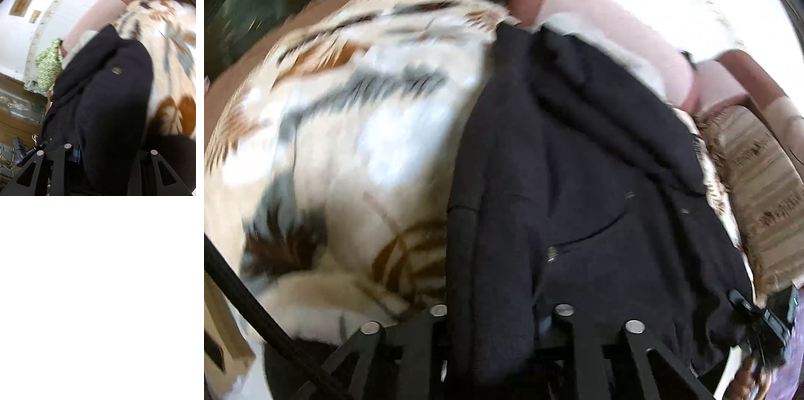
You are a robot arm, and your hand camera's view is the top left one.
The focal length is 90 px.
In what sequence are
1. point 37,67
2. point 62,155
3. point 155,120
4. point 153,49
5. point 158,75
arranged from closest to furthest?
point 62,155
point 155,120
point 158,75
point 153,49
point 37,67

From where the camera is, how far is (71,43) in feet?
2.102

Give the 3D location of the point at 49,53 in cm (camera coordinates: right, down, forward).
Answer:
(-43.0, -41.5, 68.8)

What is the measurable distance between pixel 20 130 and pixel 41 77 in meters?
0.734

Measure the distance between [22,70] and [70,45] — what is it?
103.7 cm

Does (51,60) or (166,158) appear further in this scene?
(51,60)

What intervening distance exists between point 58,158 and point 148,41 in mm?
274

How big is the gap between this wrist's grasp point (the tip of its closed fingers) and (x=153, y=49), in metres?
0.202

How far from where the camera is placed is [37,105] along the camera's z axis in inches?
47.08

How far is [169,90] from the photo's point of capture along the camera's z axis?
0.373 feet

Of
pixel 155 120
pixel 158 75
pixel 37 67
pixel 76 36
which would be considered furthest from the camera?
pixel 37 67

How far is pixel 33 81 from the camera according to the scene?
43.11 inches

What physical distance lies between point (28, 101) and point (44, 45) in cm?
83.4

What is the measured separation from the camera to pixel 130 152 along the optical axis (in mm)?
70

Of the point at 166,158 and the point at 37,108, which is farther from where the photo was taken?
the point at 37,108

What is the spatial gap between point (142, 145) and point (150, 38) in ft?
0.787

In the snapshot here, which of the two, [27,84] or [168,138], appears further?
[27,84]

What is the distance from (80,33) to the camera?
57.6cm

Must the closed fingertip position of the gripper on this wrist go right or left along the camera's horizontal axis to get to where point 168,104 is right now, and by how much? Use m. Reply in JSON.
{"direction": "right", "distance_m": 0.106}

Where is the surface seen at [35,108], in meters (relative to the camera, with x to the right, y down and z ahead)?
(-0.942, 0.148, 1.145)

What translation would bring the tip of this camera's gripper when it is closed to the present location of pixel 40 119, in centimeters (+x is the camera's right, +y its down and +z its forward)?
(-83.9, 26.1, 102.1)

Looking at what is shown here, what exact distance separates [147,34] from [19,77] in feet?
5.521

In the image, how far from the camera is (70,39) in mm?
632

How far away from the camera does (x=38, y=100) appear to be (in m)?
1.220

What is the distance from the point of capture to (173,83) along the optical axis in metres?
0.107

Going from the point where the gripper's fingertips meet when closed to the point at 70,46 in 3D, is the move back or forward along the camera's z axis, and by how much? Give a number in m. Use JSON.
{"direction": "forward", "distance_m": 0.532}

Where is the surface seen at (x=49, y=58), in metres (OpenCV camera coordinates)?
(-0.415, -0.349, 0.677)
